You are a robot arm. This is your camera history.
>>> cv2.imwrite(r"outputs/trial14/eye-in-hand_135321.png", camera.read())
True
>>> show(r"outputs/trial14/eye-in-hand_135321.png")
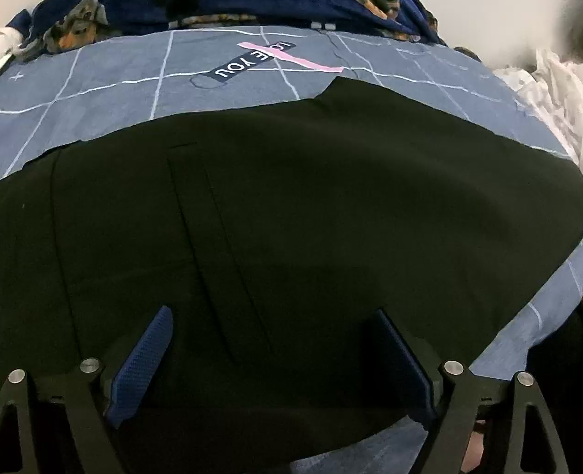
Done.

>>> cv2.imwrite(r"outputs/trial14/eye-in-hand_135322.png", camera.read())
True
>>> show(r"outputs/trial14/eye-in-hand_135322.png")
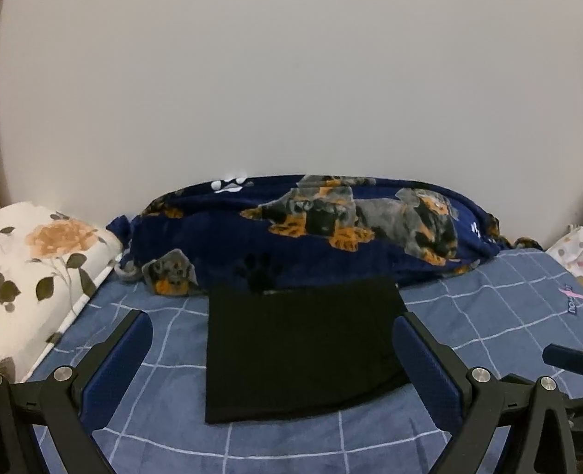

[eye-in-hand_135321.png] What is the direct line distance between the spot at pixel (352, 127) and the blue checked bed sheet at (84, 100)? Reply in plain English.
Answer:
The spot at pixel (352, 127) and the blue checked bed sheet at (84, 100) are 9.5 inches apart.
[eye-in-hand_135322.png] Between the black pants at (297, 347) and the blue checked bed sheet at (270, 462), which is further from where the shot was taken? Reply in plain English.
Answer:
From the camera's viewpoint, the farther of the blue checked bed sheet at (270, 462) and the black pants at (297, 347) is the black pants.
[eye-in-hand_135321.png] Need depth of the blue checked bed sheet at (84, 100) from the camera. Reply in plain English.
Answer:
From the lens, the blue checked bed sheet at (84, 100) is about 7.5 inches away.
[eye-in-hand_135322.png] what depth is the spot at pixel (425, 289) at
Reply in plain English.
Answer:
The spot at pixel (425, 289) is at a depth of 19.5 inches.
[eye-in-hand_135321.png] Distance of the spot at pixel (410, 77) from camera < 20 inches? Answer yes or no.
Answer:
Yes
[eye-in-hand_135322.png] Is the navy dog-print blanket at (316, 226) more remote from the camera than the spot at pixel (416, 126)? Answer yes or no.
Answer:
No
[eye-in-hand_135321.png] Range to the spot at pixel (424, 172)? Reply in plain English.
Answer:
From where the picture was taken, the spot at pixel (424, 172) is about 6.8 inches away.
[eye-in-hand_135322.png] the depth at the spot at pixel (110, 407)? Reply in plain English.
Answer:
The spot at pixel (110, 407) has a depth from the camera of 2.6 inches.
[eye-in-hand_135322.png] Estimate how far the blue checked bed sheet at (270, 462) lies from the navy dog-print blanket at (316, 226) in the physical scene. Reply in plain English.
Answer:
As the crow flies, the navy dog-print blanket at (316, 226) to the blue checked bed sheet at (270, 462) is 14.5 inches.
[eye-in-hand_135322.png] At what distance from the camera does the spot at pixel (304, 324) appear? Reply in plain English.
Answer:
The image puts the spot at pixel (304, 324) at a depth of 15.2 inches.
